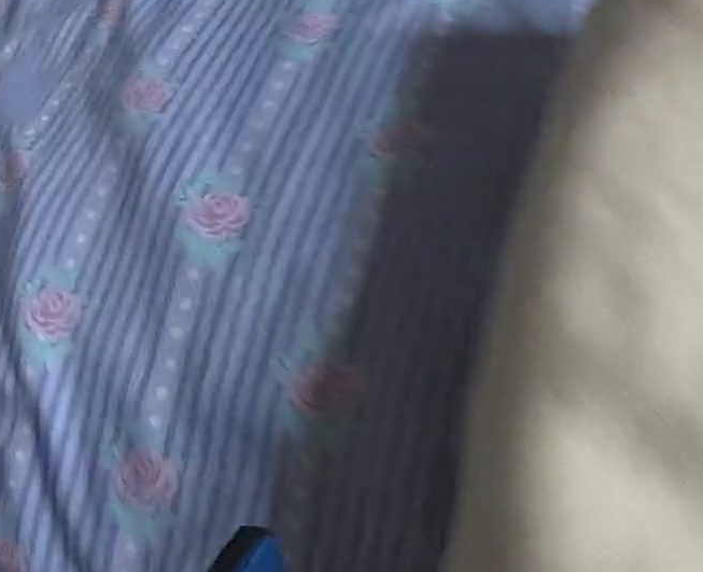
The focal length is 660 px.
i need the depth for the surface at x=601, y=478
It's roughly 12.8 centimetres from the lens.
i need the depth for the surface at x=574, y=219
It's roughly 15.0 centimetres from the lens.
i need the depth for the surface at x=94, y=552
It's roughly 17.4 centimetres from the lens.
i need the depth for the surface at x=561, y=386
It's roughly 13.7 centimetres from the lens.
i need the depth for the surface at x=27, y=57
It's roughly 24.8 centimetres from the lens.
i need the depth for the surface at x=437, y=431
It's roughly 17.3 centimetres from the lens.
